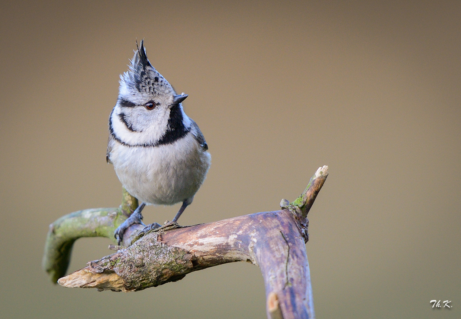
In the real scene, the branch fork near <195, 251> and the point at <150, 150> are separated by 7.0 cm, point to point.
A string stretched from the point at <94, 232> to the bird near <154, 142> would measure 11.0 cm.
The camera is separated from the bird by 31.3 cm.
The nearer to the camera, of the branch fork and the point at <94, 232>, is the branch fork.
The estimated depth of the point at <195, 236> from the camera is 27.5 cm.
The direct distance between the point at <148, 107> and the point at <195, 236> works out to 8.2 cm.
